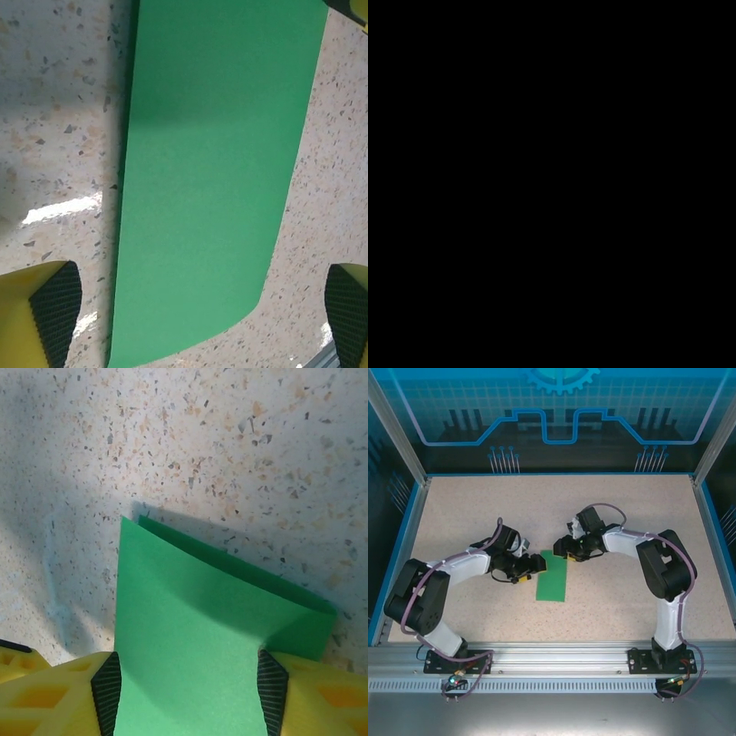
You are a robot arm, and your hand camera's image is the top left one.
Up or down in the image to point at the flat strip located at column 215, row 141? Up, toward the flat strip located at column 215, row 141.
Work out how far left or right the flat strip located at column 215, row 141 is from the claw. Approximately 0.2 inches right.
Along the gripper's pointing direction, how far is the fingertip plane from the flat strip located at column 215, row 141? 2.4 inches in the pointing direction.
